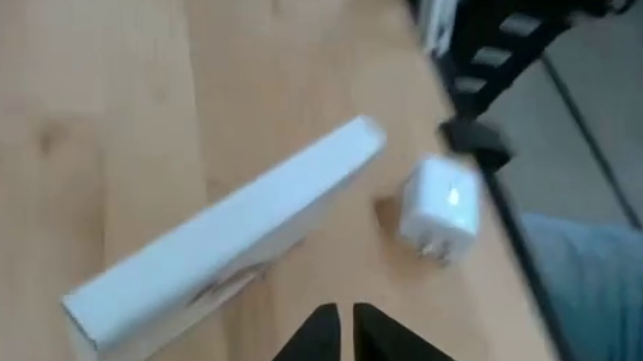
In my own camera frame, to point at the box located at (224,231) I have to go up.
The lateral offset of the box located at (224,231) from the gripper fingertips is 1.3 inches left.
